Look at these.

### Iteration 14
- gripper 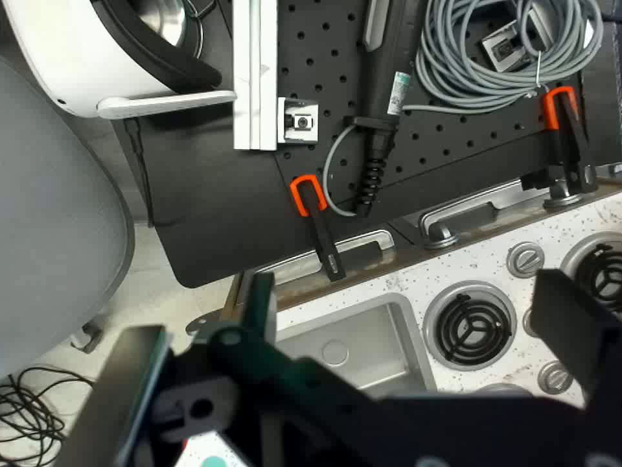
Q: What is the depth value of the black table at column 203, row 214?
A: 48.5 cm.
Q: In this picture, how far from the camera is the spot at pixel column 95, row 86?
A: 32.9 cm.
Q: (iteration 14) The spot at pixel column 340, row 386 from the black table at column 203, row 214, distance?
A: 41.5 cm.

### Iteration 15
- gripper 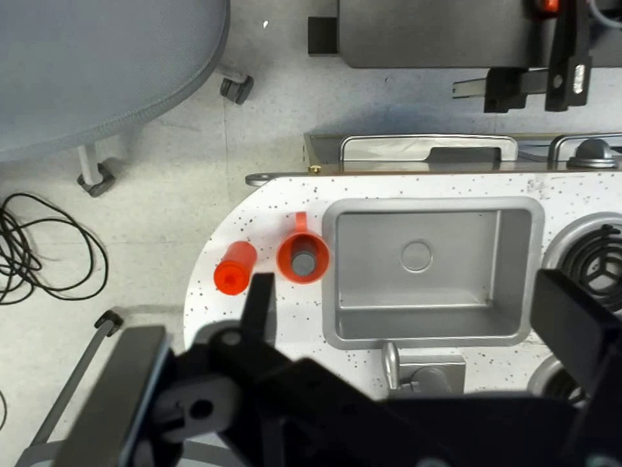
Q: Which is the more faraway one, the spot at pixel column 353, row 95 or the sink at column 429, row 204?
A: The spot at pixel column 353, row 95.
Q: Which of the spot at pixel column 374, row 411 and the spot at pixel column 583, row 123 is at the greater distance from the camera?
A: The spot at pixel column 583, row 123.
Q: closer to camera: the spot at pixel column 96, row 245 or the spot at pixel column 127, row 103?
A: The spot at pixel column 127, row 103.

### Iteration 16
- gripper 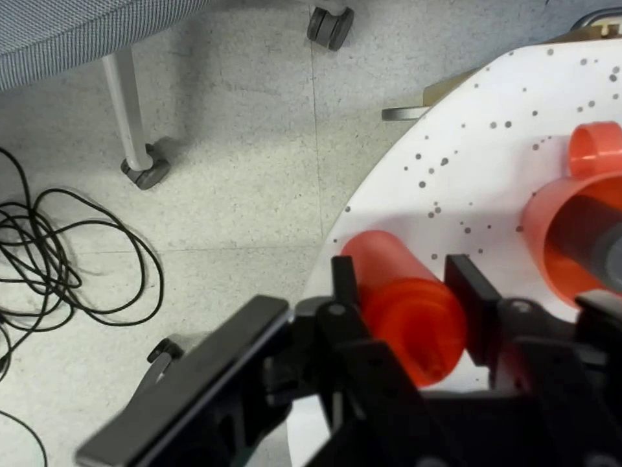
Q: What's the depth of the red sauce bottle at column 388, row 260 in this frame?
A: 16.8 cm.
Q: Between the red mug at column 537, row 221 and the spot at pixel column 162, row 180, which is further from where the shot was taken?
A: The spot at pixel column 162, row 180.

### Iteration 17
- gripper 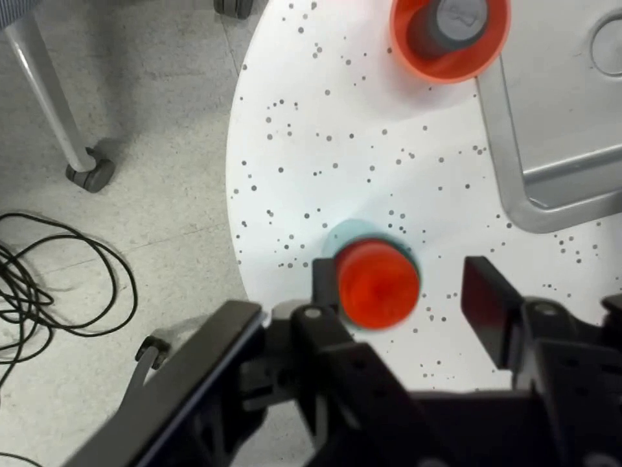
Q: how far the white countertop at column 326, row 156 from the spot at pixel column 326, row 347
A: 18.6 cm.
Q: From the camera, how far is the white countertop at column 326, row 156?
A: 27.5 cm.
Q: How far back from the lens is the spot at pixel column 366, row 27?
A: 25.9 cm.
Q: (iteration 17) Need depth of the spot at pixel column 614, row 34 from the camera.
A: 32.3 cm.
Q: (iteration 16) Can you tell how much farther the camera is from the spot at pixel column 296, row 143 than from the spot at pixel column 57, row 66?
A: 43.5 cm.
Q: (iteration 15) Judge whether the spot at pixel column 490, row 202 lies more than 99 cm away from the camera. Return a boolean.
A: False
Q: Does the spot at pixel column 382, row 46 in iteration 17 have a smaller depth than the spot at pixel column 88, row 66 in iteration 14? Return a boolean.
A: True
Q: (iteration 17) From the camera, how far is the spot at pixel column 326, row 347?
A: 10.3 cm.
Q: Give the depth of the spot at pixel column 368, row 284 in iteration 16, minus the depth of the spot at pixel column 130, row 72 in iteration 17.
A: -64.6 cm.
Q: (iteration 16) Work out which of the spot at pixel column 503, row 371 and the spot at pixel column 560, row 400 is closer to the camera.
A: The spot at pixel column 560, row 400.
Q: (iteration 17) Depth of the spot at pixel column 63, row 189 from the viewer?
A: 84.3 cm.
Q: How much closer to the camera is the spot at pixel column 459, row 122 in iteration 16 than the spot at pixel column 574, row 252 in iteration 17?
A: 7.5 cm.
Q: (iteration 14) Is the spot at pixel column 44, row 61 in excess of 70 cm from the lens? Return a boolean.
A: False
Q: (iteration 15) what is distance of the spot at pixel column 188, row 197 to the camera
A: 108.9 cm.
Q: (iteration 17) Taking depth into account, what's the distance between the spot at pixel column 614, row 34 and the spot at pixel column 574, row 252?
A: 16.2 cm.
